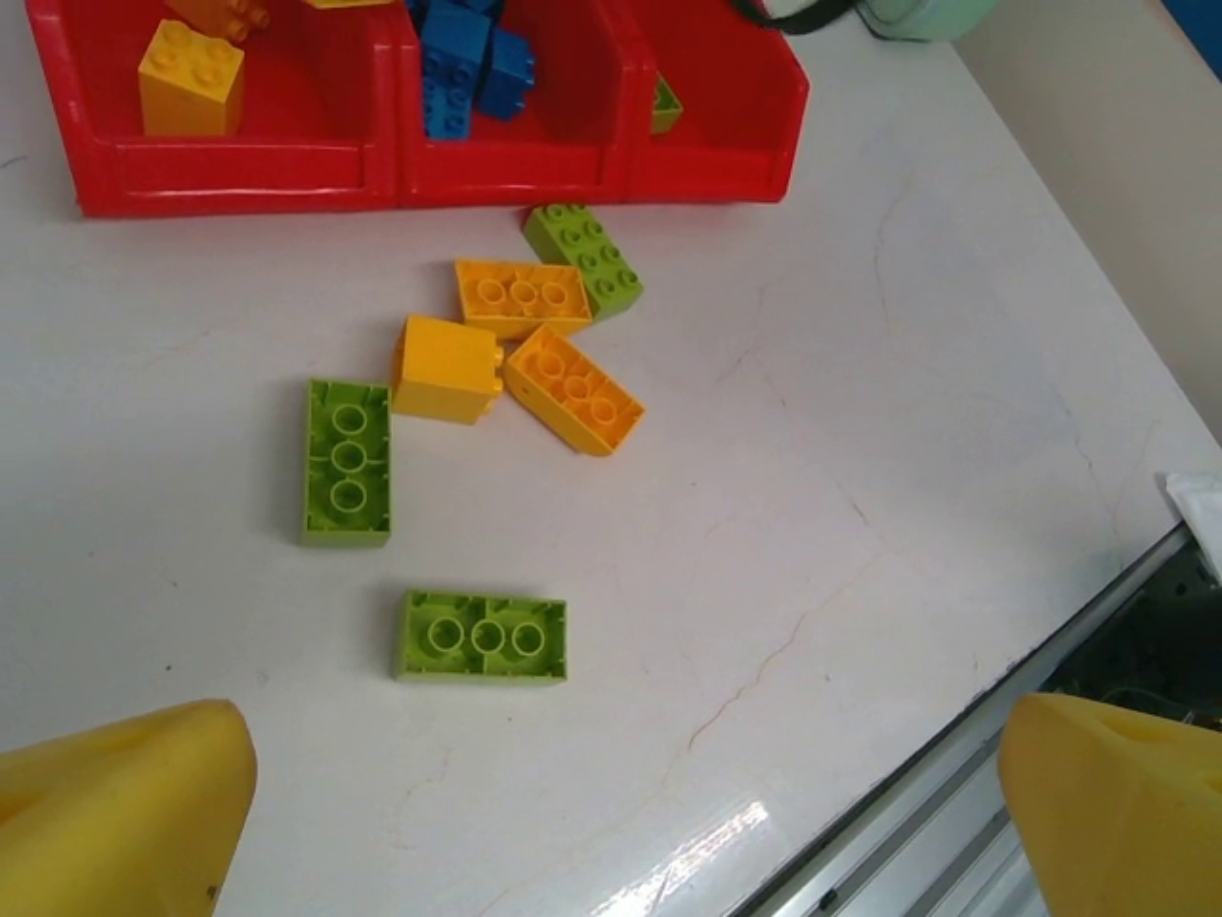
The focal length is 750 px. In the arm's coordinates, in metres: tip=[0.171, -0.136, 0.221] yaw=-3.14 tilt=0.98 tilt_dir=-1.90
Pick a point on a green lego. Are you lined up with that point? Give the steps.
Green lego: pixel (451, 631)
Going straight down, the gripper lands at: (366, 793)
Gap right in the image ≈ 0.021 m
Gap up in the image ≈ 0.056 m
Image right, in the arm's axes = (cos(yaw), sin(yaw)) = (cos(-3.14), sin(-3.14)) = (-1.000, -0.002)
Image up, in the arm's axes = (-sin(yaw), cos(yaw)) = (0.002, -1.000)
Move = gap right * image right + gap up * image up = 0.021 * (-1.000, -0.002) + 0.056 * (0.002, -1.000) = (-0.021, -0.056) m
Goal = tip + move = (0.171, -0.136) + (-0.021, -0.056) = (0.150, -0.192) m
Length of the move = sqrt((-0.021)^2 + (-0.056)^2) = 0.060 m
Lined up (within 0.02 m)? 0.060 >= 0.02, so no
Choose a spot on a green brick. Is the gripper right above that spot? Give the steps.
Green brick: pixel (346, 514)
Going straight down, the gripper lands at: (366, 793)
Gap right in the image ≈ -0.023 m
Gap up in the image ≈ 0.093 m
Image right, in the arm's axes = (cos(yaw), sin(yaw)) = (cos(-3.14), sin(-3.14)) = (-1.000, -0.002)
Image up, in the arm's axes = (-sin(yaw), cos(yaw)) = (0.002, -1.000)
Move = gap right * image right + gap up * image up = -0.023 * (-1.000, -0.002) + 0.093 * (0.002, -1.000) = (0.023, -0.093) m
Goal = tip + move = (0.171, -0.136) + (0.023, -0.093) = (0.194, -0.229) m
Length of the move = sqrt(0.023^2 + (-0.093)^2) = 0.096 m
Lined up (within 0.02 m)? 0.096 >= 0.02, so no
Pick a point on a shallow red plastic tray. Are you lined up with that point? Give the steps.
Shallow red plastic tray: pixel (302, 62)
Going straight down, the gripper lands at: (366, 793)
Gap right in the image ≈ -0.077 m
Gap up in the image ≈ 0.328 m
Image right, in the arm's axes = (cos(yaw), sin(yaw)) = (cos(-3.14), sin(-3.14)) = (-1.000, -0.002)
Image up, in the arm's axes = (-sin(yaw), cos(yaw)) = (0.002, -1.000)
Move = gap right * image right + gap up * image up = -0.077 * (-1.000, -0.002) + 0.328 * (0.002, -1.000) = (0.078, -0.328) m
Goal = tip + move = (0.171, -0.136) + (0.078, -0.328) = (0.249, -0.464) m
Length of the move = sqrt(0.078^2 + (-0.328)^2) = 0.337 m
Lined up (within 0.02 m)? 0.337 >= 0.02, so no
